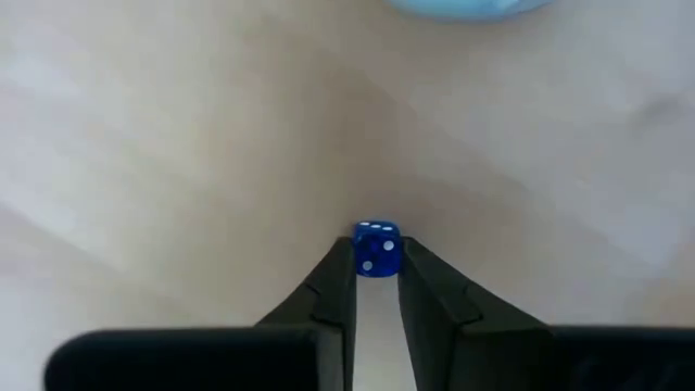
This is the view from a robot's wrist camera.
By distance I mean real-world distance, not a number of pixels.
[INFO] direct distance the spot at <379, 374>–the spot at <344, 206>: 57 millimeters
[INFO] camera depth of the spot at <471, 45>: 98 millimeters
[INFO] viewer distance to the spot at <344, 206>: 106 millimeters
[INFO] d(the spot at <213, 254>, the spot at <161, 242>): 16 millimeters
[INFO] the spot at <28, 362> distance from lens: 115 millimeters
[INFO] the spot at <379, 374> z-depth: 115 millimeters
